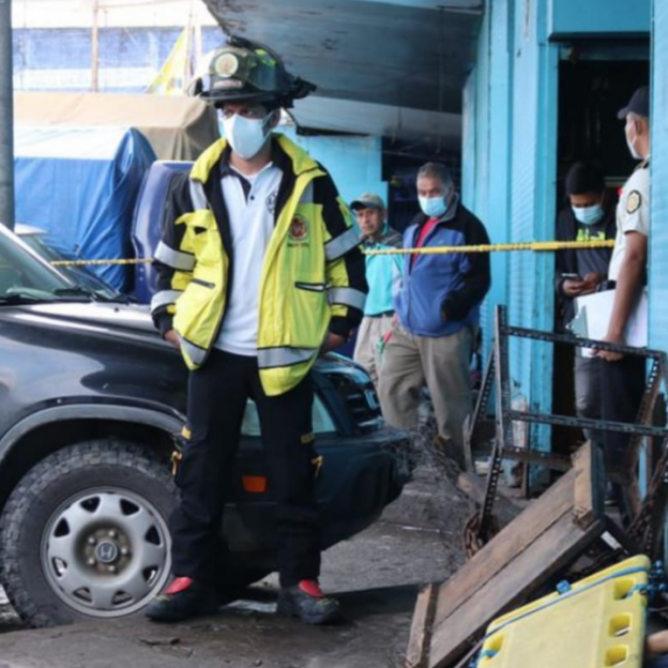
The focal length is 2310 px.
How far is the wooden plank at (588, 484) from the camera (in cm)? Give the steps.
Edges: (587, 440), (587, 526)
True size ≈ 26.4 cm
Size in the image = 526 - 440 = 86 px
Depth = focal length * true size / size in the image = 2310 * 26.4 / 86 = 709.1 cm
